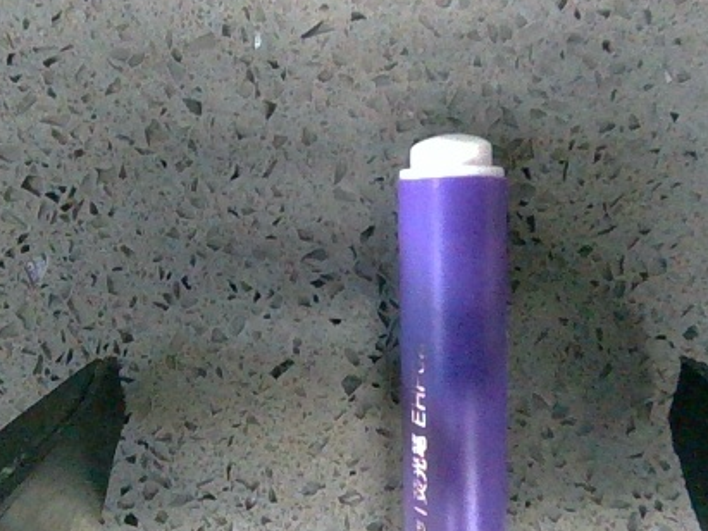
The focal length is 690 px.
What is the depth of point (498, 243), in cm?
9.5
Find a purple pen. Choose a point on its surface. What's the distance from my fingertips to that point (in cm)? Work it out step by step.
Where the fingertips would meet: at (387, 388), depth ≈ 10.2 cm
Purple pen: at (452, 197), depth ≈ 9.3 cm
Forward = object depth − fingertip depth = 9.3 − 10.2 = -0.9 cm
Right of the fingertips ≈ 0.8 cm
Down from the fingertips ≈ -2.8 cm
Straight-line distance = √(forward² + right² + down²) = √((-0.9)² + 0.8² + (-2.8)²) = 3.0 cm
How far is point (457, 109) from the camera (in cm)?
10.6
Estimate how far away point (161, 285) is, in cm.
10.5
